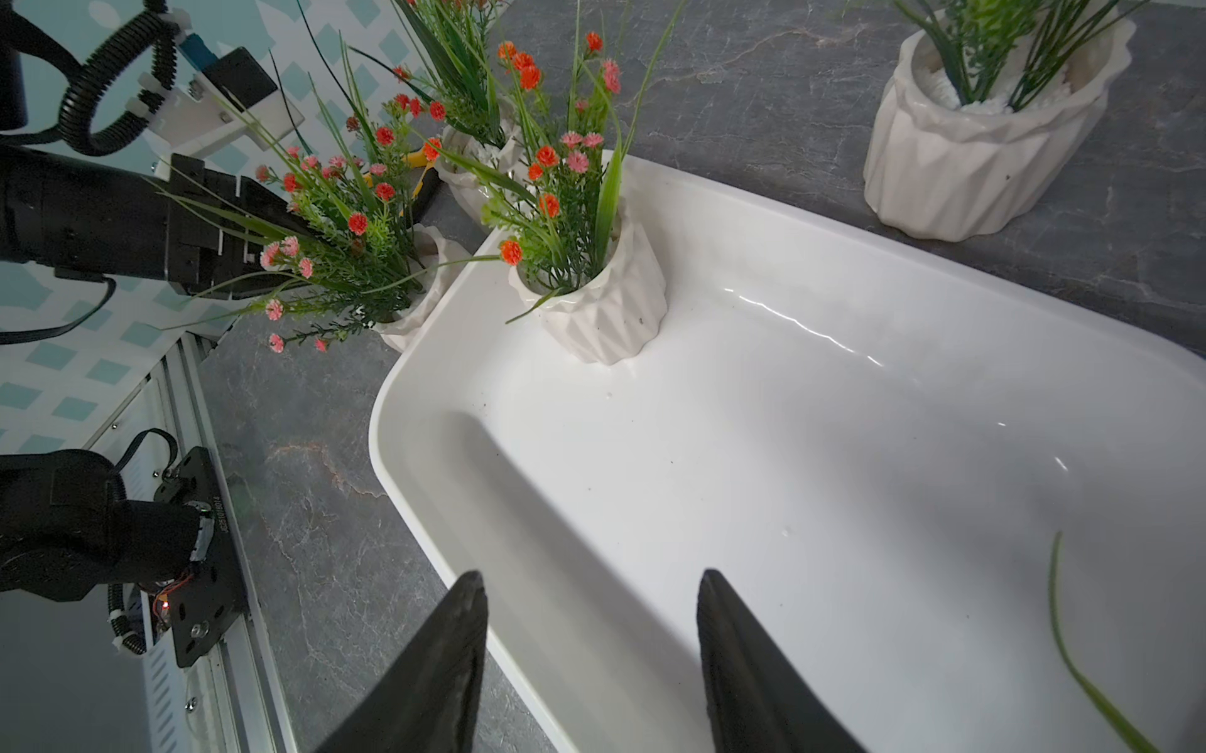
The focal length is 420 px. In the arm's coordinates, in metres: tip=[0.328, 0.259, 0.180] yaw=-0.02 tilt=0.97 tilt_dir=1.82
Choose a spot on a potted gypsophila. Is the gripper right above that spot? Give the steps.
Potted gypsophila: pixel (1007, 71)
Going straight down, the gripper lands at: (700, 595)
Offset right in the image ≈ 0.177 m
Offset up in the image ≈ 0.210 m
Image right, in the arm's axes = (cos(yaw), sin(yaw)) = (cos(-0.02), sin(-0.02)) = (1.000, -0.020)
Image up, in the arm's axes = (-sin(yaw), cos(yaw)) = (0.020, 1.000)
Move = offset right × image right + offset up × image up = 0.177 × (1.000, -0.020) + 0.210 × (0.020, 1.000) = (0.181, 0.206) m
Target = tip + move = (0.328, 0.259) + (0.181, 0.206) = (0.509, 0.465) m
Length of the move = √(0.181² + 0.206²) = 0.274 m
Lined up (within 0.02 m)? 0.274 ≥ 0.02, so no
